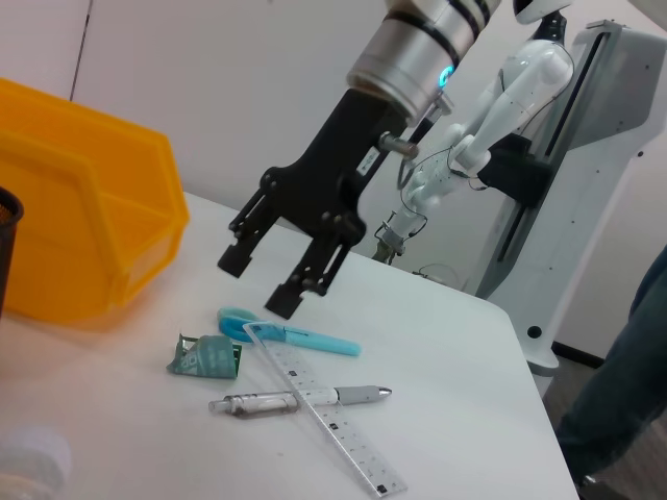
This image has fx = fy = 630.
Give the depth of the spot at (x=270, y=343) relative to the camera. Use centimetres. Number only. 49
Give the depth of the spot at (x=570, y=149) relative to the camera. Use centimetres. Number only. 188
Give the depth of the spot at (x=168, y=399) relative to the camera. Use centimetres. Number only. 39
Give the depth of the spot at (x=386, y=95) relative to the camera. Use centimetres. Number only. 38
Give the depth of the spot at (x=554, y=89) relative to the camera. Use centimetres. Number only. 178
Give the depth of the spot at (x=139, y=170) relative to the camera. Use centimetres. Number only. 49
